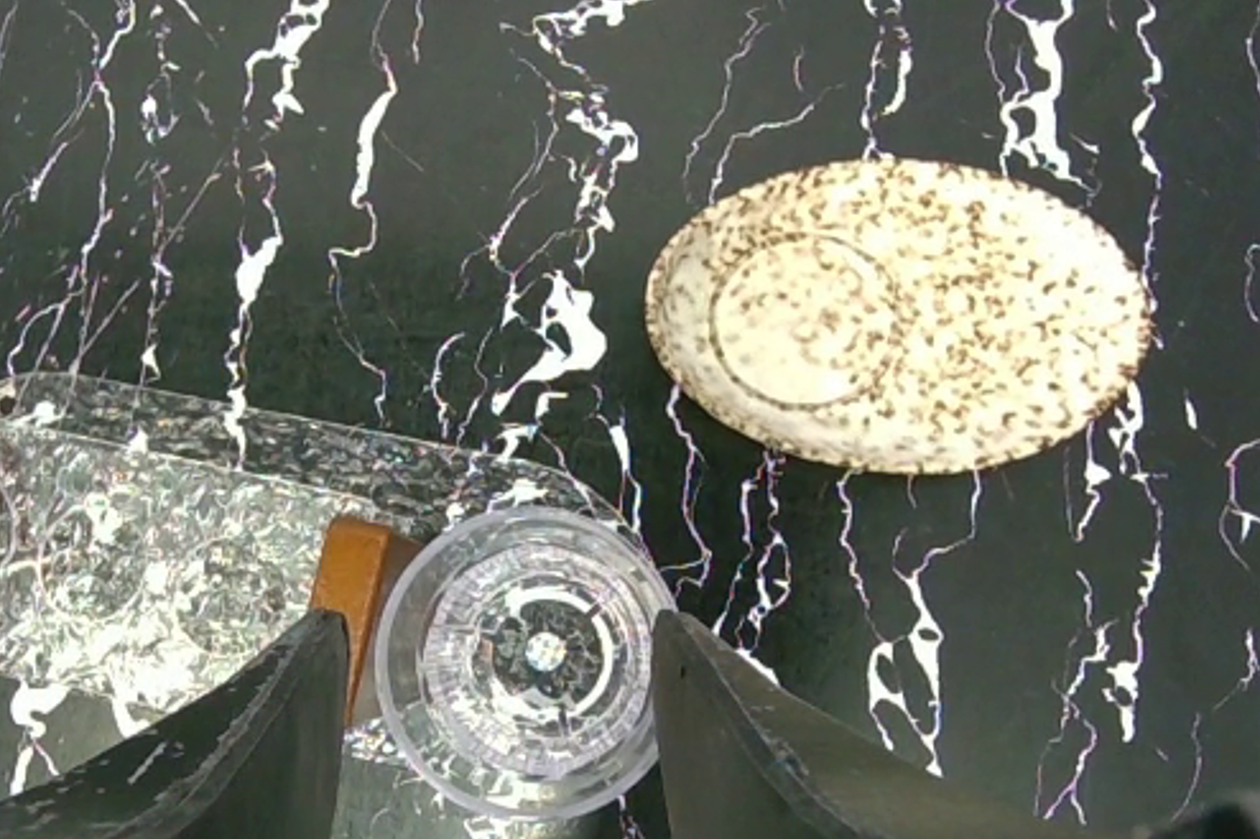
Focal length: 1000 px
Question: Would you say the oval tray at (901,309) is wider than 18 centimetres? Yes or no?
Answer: No

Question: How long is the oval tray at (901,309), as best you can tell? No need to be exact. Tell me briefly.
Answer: It measures roughly 18 centimetres.

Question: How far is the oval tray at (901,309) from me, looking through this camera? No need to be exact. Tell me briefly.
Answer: Looks like 36 centimetres.

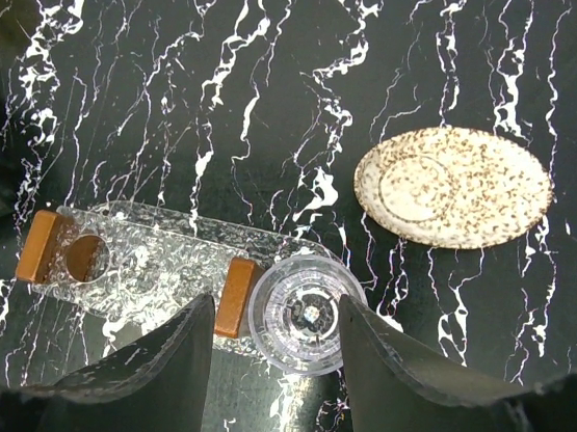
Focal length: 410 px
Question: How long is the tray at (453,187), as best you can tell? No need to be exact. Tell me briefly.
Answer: It measures roughly 18 centimetres.

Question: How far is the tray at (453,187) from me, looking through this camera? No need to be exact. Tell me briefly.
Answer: Looks like 37 centimetres.

